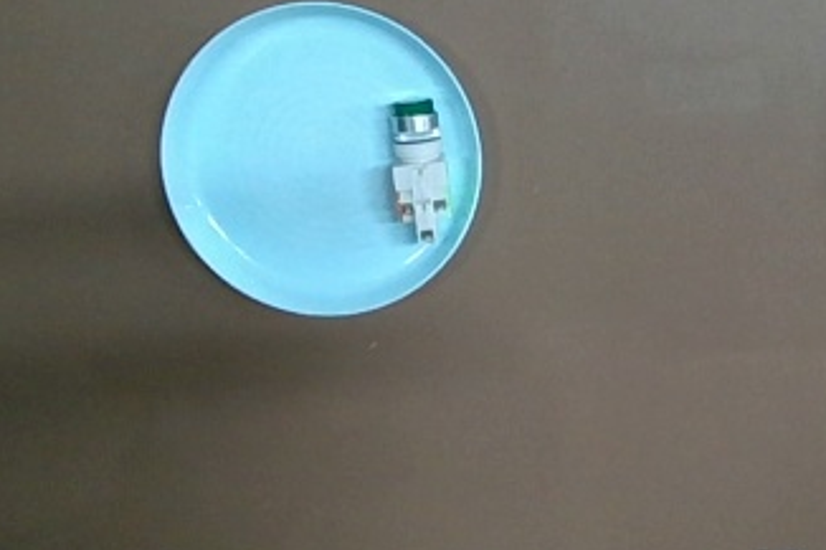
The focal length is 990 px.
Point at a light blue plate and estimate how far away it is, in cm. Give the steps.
Location: (274, 153)
Edge pixels: (163, 159), (480, 159)
Apparent size = 480 - 163 = 317 px
Actual size ≈ 18.4 cm
Depth = focal length × actual size / apparent size = 990 × 18.4 / 317 = 57.5 cm
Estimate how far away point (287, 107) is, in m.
0.575
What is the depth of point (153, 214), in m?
0.588
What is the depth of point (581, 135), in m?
0.587
